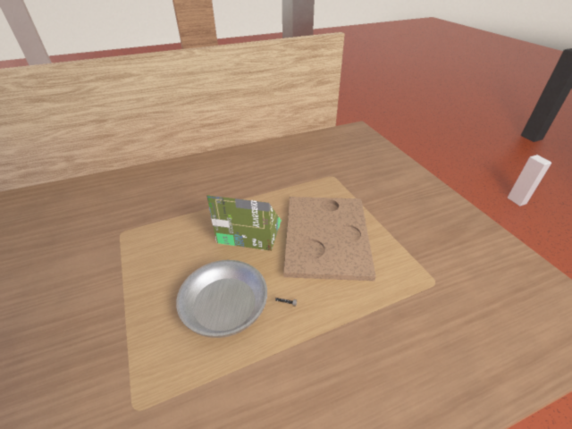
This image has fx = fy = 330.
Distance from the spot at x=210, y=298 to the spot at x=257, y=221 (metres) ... 0.14
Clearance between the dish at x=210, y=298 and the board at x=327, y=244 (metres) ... 0.04
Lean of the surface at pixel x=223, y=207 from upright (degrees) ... 0
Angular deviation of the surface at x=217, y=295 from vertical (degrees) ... 90
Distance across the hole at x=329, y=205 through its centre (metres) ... 0.04
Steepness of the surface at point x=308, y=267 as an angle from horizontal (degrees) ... 0
